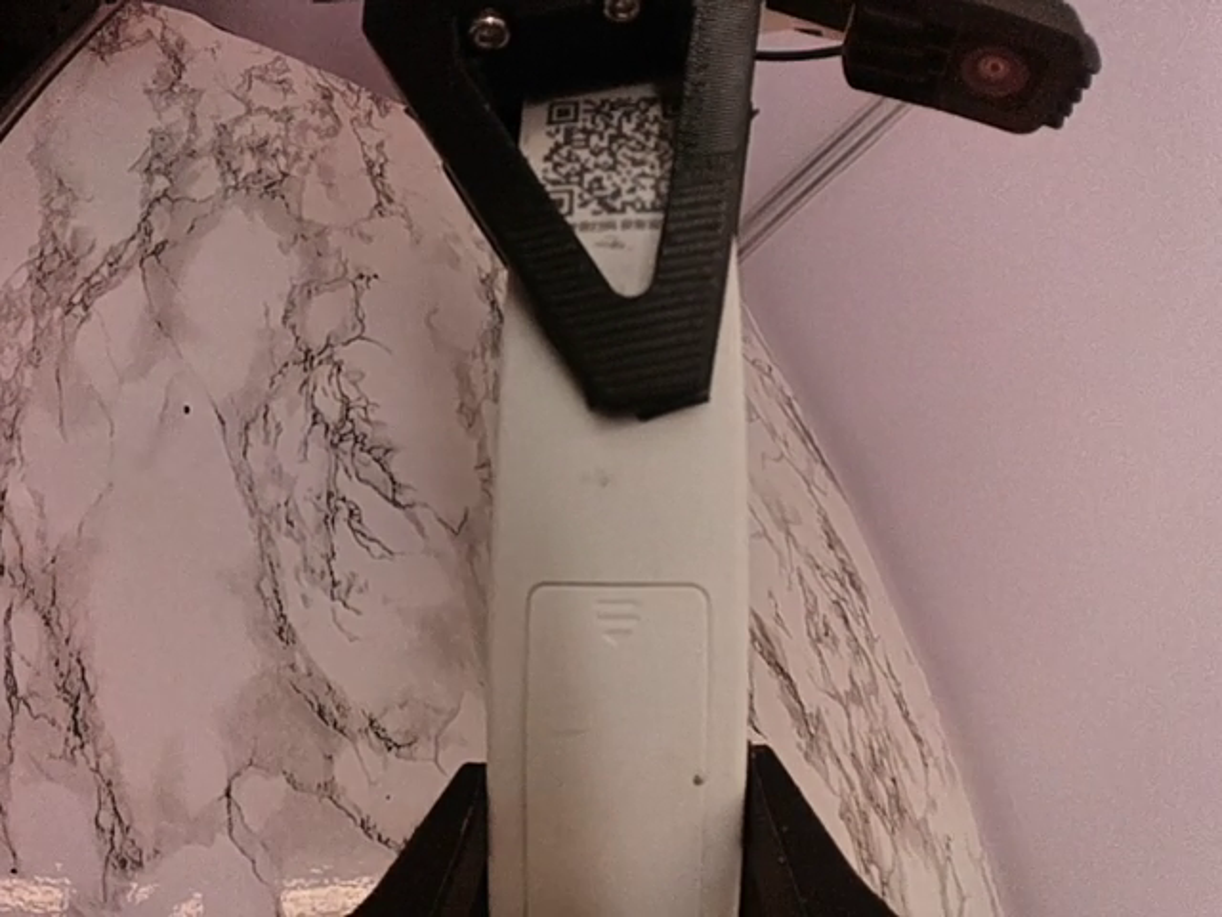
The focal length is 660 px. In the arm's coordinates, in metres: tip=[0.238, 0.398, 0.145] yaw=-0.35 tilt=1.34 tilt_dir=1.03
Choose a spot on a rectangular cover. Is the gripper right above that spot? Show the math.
Rectangular cover: pixel (615, 711)
Where the gripper would land: (610, 783)
Gap right in the image ≈ -0.013 m
Gap up in the image ≈ 0.003 m
Image right, in the arm's axes = (cos(yaw), sin(yaw)) = (cos(-0.35), sin(-0.35)) = (0.939, -0.343)
Image up, in the arm's axes = (-sin(yaw), cos(yaw)) = (0.343, 0.939)
Move = gap right * image right + gap up * image up = -0.013 * (0.939, -0.343) + 0.003 * (0.343, 0.939) = (-0.011, 0.007) m
New position = tip + move = (0.238, 0.398) + (-0.011, 0.007) = (0.227, 0.405) m
Length of the move = sqrt((-0.011)^2 + 0.007^2) = 0.013 m
Lined up (within 0.02 m)? 0.013 < 0.02, so yes
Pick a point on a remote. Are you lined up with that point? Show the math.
Remote: pixel (615, 554)
Where the gripper would land: (610, 783)
Gap right in the image ≈ -0.020 m
Gap up in the image ≈ 0.020 m
Image right, in the arm's axes = (cos(yaw), sin(yaw)) = (cos(-0.35), sin(-0.35)) = (0.939, -0.343)
Image up, in the arm's axes = (-sin(yaw), cos(yaw)) = (0.343, 0.939)
Move = gap right * image right + gap up * image up = -0.020 * (0.939, -0.343) + 0.020 * (0.343, 0.939) = (-0.012, 0.026) m
New position = tip + move = (0.238, 0.398) + (-0.012, 0.026) = (0.226, 0.424) m
Length of the move = sqrt((-0.012)^2 + 0.026^2) = 0.029 m
Lined up (within 0.02 m)? 0.029 >= 0.02, so no
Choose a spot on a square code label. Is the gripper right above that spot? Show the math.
Square code label: pixel (611, 153)
Where the gripper would land: (610, 783)
Gap right in the image ≈ -0.043 m
Gap up in the image ≈ 0.069 m
Image right, in the arm's axes = (cos(yaw), sin(yaw)) = (cos(-0.35), sin(-0.35)) = (0.939, -0.343)
Image up, in the arm's axes = (-sin(yaw), cos(yaw)) = (0.343, 0.939)
Move = gap right * image right + gap up * image up = -0.043 * (0.939, -0.343) + 0.069 * (0.343, 0.939) = (-0.017, 0.080) m
New position = tip + move = (0.238, 0.398) + (-0.017, 0.080) = (0.221, 0.478) m
Length of the move = sqrt((-0.017)^2 + 0.080^2) = 0.082 m
Lined up (within 0.02 m)? 0.082 >= 0.02, so no
